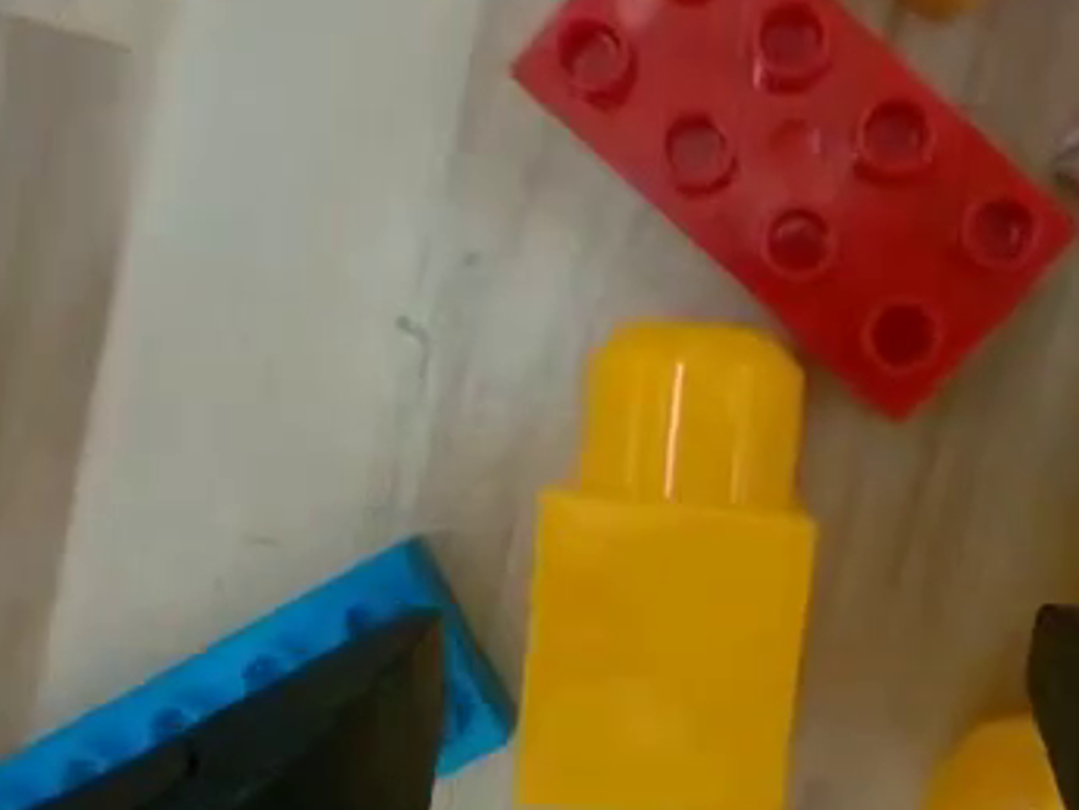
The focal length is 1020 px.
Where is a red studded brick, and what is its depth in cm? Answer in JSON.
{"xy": [799, 145], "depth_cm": 11.9}
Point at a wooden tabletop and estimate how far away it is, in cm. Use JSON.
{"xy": [220, 373], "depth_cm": 14.7}
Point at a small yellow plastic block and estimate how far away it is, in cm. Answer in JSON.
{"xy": [670, 592], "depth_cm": 11.3}
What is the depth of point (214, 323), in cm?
14.6
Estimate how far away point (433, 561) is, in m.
0.15
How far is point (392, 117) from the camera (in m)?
0.14
